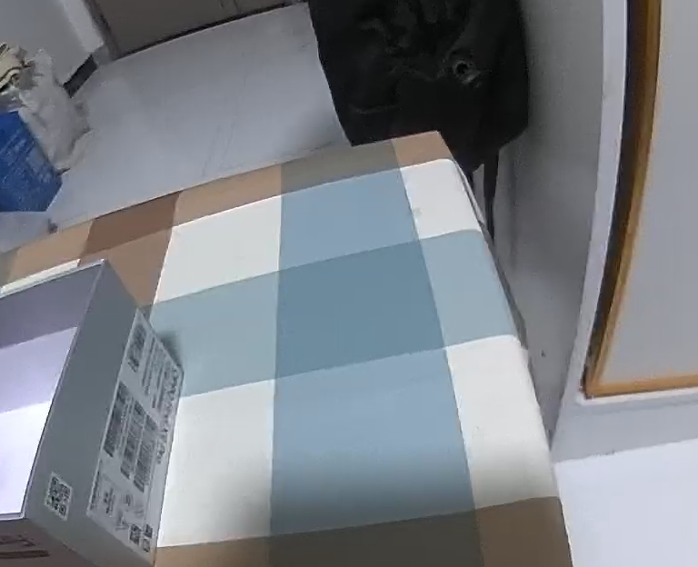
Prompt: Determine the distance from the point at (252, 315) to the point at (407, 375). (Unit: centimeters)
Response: About 7.5 centimeters, straight-line.

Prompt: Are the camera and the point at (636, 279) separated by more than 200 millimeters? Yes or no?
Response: Yes

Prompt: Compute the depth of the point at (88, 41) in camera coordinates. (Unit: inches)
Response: Looks like 87.4 inches.

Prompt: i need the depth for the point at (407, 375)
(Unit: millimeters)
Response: Approximately 191 millimeters.

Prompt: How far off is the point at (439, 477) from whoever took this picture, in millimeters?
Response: Depth: 160 millimeters.

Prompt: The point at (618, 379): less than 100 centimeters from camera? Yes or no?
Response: Yes

